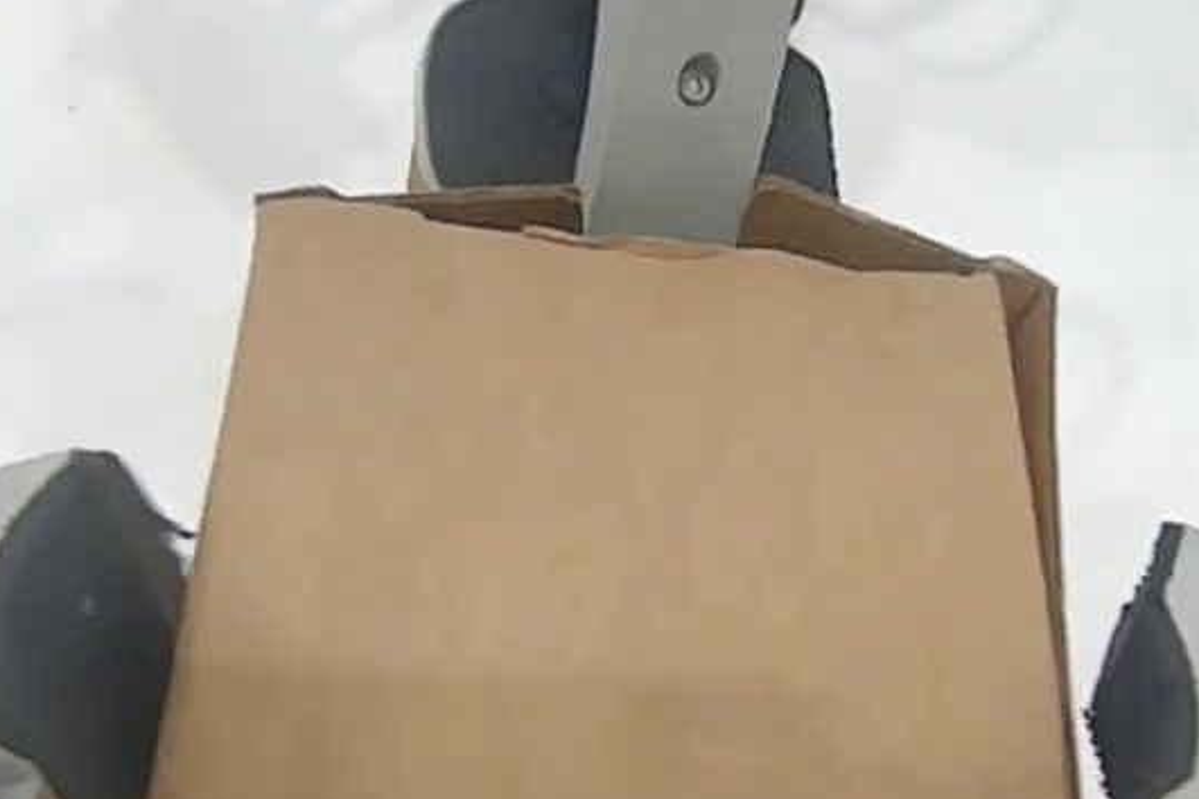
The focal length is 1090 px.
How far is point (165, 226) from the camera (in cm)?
20.4
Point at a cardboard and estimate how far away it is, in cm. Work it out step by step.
Pixel: (624, 669)
Opposite edges: (189, 605), (1063, 618)
Apparent size = sqrt((1063 - 189)**2 + (618 - 605)**2) = 874 px
Real size ~ 8.0 cm
Depth = focal length * real size / apparent size = 1090 * 8.0 / 874 = 10.0 cm
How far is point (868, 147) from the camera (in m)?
0.230
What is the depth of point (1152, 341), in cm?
21.7
